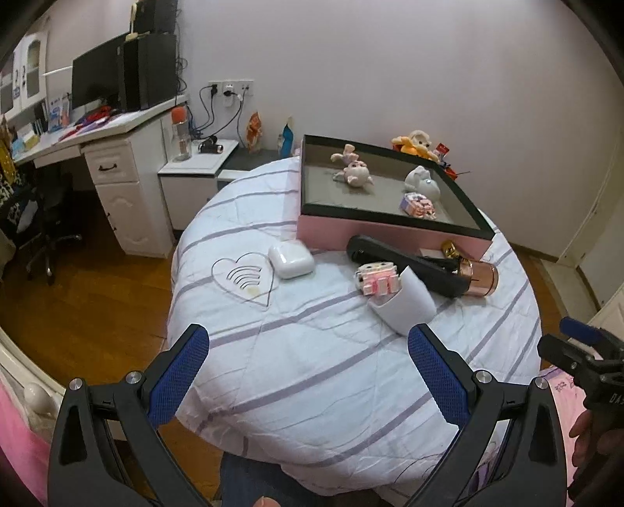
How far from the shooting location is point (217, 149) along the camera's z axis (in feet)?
3.361

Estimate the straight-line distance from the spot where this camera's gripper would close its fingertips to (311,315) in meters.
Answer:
0.090

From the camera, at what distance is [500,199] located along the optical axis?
1.332 meters

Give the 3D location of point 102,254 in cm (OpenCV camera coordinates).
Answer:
(-122.0, -1.0, 106.1)

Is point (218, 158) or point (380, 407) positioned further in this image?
point (218, 158)

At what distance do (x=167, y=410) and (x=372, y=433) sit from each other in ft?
0.513

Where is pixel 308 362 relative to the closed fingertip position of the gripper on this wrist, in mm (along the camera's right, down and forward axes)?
(2, 53, 55)

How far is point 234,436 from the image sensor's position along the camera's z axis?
161 mm

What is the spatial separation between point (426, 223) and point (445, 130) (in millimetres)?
1242

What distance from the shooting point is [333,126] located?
1130mm

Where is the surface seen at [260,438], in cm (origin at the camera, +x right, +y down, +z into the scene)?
(-3.6, 14.4, 14.8)

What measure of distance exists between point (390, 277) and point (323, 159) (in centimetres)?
29.9

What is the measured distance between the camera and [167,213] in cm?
108.2

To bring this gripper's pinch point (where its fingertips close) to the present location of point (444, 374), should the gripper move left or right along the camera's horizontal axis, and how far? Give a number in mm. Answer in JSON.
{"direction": "right", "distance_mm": 52}

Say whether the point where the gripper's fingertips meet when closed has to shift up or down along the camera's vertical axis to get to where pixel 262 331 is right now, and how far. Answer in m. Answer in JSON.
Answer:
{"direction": "down", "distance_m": 0.031}

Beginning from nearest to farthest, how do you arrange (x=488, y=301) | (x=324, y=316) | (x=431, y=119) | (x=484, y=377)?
(x=484, y=377), (x=324, y=316), (x=488, y=301), (x=431, y=119)

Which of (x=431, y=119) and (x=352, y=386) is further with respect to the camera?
(x=431, y=119)

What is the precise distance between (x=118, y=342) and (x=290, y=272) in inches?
40.70

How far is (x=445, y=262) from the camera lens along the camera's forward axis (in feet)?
0.764

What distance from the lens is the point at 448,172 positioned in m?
1.054

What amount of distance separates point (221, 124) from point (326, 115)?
0.565 meters

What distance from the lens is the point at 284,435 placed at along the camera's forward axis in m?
0.145

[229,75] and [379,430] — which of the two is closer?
[379,430]

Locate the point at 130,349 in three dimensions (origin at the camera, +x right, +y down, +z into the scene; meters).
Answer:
(-0.745, 0.396, 0.766)

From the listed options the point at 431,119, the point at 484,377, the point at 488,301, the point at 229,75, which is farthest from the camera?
the point at 431,119

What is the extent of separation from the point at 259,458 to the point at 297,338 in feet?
0.419

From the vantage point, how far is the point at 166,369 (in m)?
0.071
